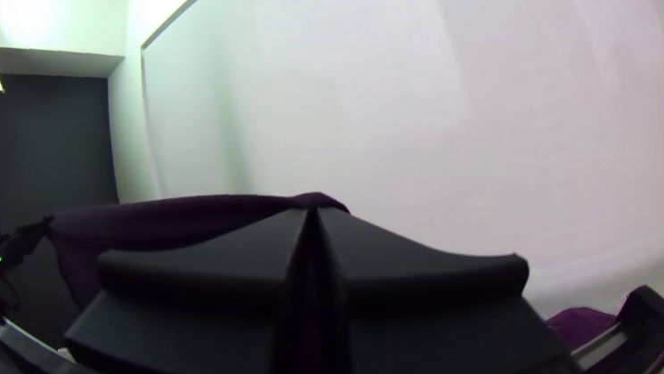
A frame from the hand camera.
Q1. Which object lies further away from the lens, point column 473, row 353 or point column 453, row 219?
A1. Point column 453, row 219.

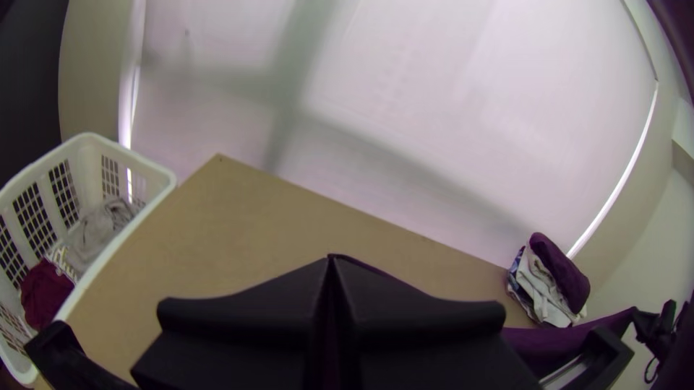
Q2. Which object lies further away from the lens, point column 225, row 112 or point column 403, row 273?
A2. Point column 225, row 112.

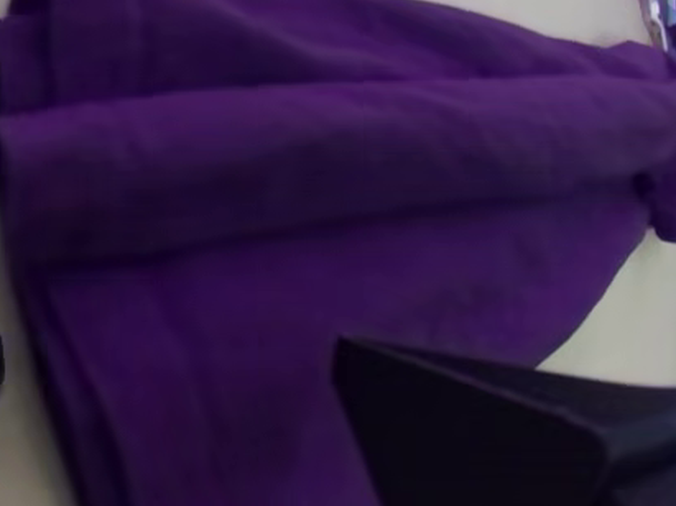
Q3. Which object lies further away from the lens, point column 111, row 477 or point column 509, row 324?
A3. Point column 509, row 324.

